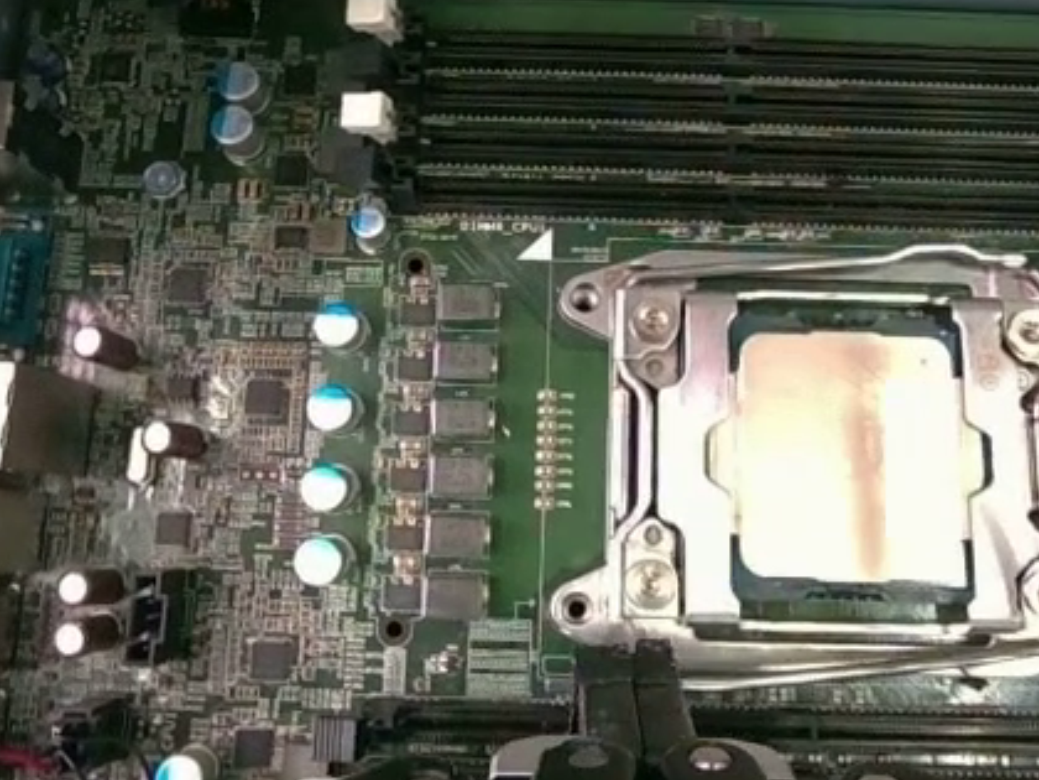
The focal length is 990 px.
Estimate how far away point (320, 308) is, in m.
0.184
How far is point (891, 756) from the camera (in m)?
0.165
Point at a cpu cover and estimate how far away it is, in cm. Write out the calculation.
Location: (681, 424)
Opposite edges: (831, 258), (844, 676)
Size in pixels = sqrt((844 - 831)^2 + (676 - 258)^2) = 418 px
Physical size ≈ 7.5 cm
Depth = focal length * physical size / size in pixels = 990 * 7.5 / 418 = 17.8 cm
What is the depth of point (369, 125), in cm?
17.2
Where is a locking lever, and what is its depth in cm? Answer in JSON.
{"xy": [916, 652], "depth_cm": 17.0}
